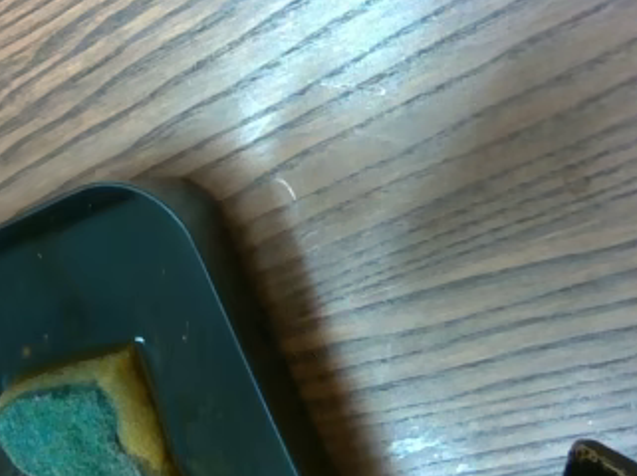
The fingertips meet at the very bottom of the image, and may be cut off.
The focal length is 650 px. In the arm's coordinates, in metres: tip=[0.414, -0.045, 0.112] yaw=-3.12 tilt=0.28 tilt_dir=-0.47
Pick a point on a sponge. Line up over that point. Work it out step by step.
Sponge: pixel (76, 417)
Going straight down, the gripper lands at: (343, 240)
Offset right in the image ≈ -0.082 m
Offset up in the image ≈ -0.059 m
Image right, in the arm's axes = (cos(yaw), sin(yaw)) = (cos(-3.12), sin(-3.12)) = (-1.000, -0.022)
Image up, in the arm's axes = (-sin(yaw), cos(yaw)) = (0.022, -1.000)
Move = offset right × image right + offset up × image up = -0.082 × (-1.000, -0.022) + (-0.059) × (0.022, -1.000) = (0.081, 0.061) m
Goal = tip + move = (0.414, -0.045) + (0.081, 0.061) = (0.495, 0.016) m
Length of the move = √(0.081² + 0.061²) = 0.101 m
Lined up before the move (within 0.02 m)? 0.101 ≥ 0.02, so no
